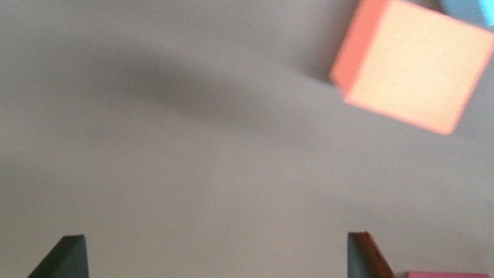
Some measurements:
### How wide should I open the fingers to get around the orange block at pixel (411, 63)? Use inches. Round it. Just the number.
3

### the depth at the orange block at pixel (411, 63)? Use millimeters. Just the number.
234

